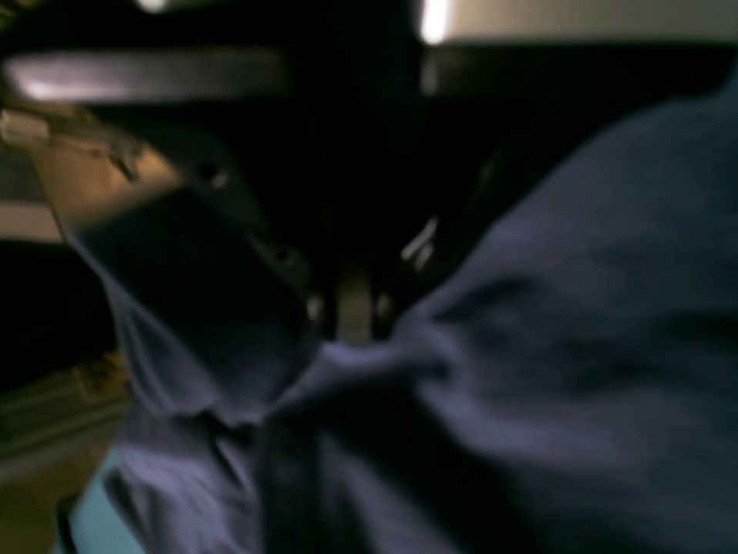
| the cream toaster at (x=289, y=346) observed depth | not in frame |
